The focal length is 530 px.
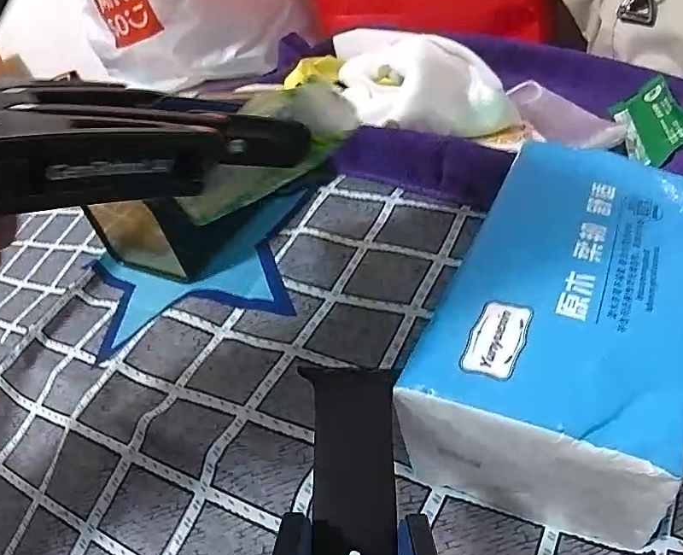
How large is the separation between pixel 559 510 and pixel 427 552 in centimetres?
7.6

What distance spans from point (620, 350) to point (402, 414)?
0.225 feet

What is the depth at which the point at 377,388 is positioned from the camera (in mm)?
138

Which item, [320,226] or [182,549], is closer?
[182,549]

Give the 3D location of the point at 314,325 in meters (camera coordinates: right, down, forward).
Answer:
(-0.013, 0.023, 0.249)

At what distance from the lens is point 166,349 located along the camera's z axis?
10.00 inches

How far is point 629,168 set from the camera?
0.664ft

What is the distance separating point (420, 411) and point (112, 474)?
14.4cm

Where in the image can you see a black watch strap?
(353,497)

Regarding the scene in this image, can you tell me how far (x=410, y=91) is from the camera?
30.0 cm

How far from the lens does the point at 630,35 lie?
35.5cm

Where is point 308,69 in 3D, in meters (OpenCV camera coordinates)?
(-0.025, -0.158, 0.373)

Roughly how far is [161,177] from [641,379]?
14.0cm

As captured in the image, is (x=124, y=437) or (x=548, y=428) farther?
(x=124, y=437)

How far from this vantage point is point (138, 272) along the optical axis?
314mm

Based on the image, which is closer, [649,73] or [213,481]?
[213,481]

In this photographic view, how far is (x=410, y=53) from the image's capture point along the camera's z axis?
1.059 ft

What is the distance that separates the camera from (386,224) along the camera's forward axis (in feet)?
0.970
